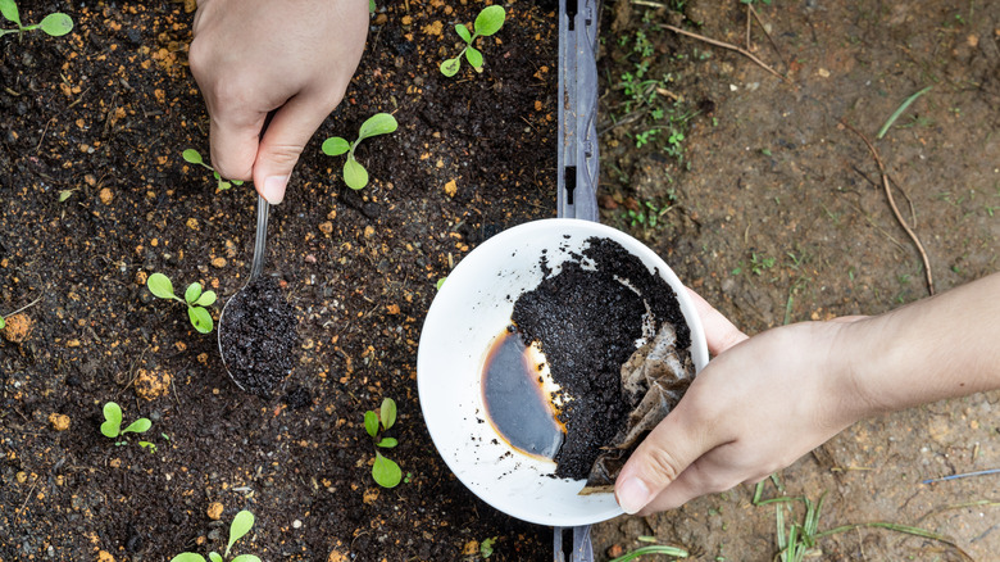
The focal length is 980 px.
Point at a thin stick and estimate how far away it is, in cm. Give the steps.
Location: (895, 208)
Edge pixels: (842, 119), (933, 293)
Size in the image = sqrt((933 - 842)**2 + (293 - 119)**2) = 196 px
True size ~ 10.8 cm
Depth = focal length * true size / size in the image = 980 * 10.8 / 196 = 54.0 cm
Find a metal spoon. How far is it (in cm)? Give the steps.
Location: (254, 267)
Edge pixels: (226, 370), (267, 203)
Size in the image = sqrt((267 - 226)**2 + (370 - 203)**2) = 172 px
True size ~ 8.1 cm
Depth = focal length * true size / size in the image = 980 * 8.1 / 172 = 46.2 cm
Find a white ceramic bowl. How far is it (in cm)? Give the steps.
Location: (466, 357)
Edge pixels: (494, 506), (527, 223)
Size in the image = sqrt((527 - 494)**2 + (506 - 223)**2) = 285 px
True size ~ 13.4 cm
Depth = focal length * true size / size in the image = 980 * 13.4 / 285 = 46.1 cm
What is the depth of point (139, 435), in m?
0.474
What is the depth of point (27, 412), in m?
0.472
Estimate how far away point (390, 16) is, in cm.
49.6
